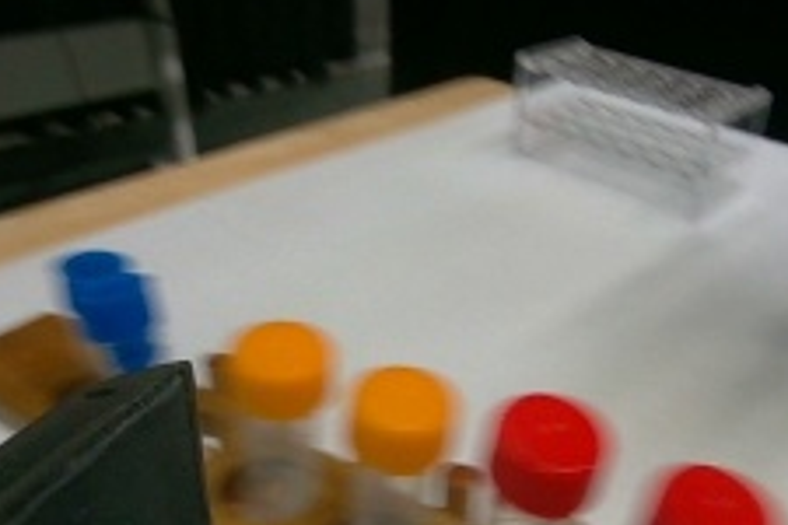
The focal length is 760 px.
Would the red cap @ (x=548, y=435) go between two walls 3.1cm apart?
yep
